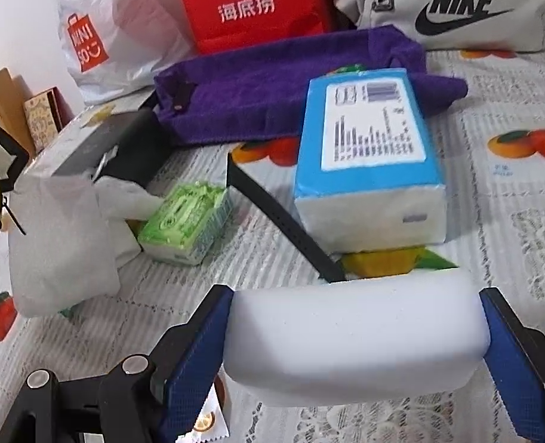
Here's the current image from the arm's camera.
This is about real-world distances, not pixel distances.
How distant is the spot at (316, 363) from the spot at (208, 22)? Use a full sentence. The distance separating the spot at (208, 22) and the spot at (316, 363) is roughly 57.7 centimetres.
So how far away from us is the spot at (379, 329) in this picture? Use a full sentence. Looking through the camera, the spot at (379, 329) is about 9.7 centimetres away.
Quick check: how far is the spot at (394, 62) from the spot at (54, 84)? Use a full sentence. Measured point to point, the spot at (394, 62) and the spot at (54, 84) are 92.2 centimetres apart.
